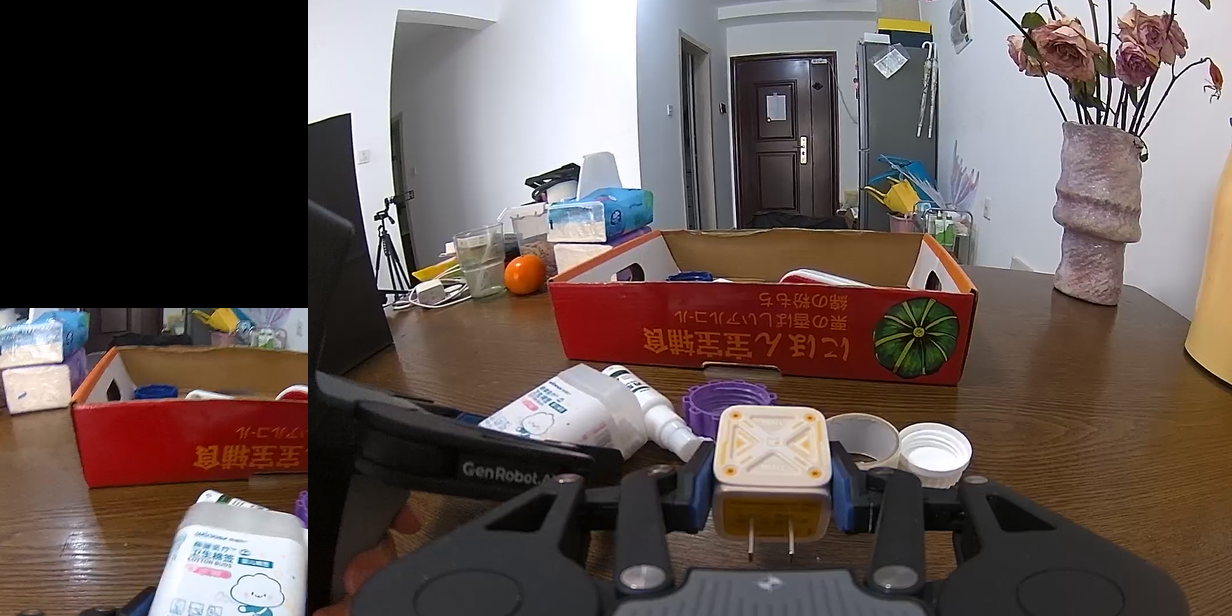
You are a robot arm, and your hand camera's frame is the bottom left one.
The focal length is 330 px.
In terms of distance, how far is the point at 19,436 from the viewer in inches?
14.73

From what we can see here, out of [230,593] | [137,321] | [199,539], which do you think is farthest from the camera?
[137,321]

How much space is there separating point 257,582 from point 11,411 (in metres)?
0.422

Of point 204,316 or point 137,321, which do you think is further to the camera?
point 137,321

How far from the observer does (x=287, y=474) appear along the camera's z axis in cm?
26.3

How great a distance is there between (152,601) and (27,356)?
38.0 cm

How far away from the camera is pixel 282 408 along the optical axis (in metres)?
0.222

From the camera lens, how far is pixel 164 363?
43.2 cm

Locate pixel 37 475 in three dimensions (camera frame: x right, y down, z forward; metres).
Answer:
(-0.108, 0.009, 0.291)

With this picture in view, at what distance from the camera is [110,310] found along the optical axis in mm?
4320

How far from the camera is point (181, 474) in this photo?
0.838ft

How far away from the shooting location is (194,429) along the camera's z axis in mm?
234

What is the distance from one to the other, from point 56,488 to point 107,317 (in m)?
4.641

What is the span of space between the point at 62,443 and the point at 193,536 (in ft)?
0.790

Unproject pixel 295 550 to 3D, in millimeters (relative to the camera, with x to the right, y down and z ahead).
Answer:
(59, 37, 126)

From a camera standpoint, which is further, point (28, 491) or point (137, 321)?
point (137, 321)

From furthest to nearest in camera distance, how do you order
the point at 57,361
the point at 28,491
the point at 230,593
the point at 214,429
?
the point at 57,361, the point at 28,491, the point at 214,429, the point at 230,593

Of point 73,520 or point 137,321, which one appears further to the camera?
point 137,321

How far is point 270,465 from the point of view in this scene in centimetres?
25.1

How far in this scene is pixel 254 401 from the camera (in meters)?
0.221

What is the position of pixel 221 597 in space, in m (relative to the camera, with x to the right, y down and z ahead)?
(0.024, 0.049, 0.111)

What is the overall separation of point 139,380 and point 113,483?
223 mm

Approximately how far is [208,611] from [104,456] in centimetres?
16.0
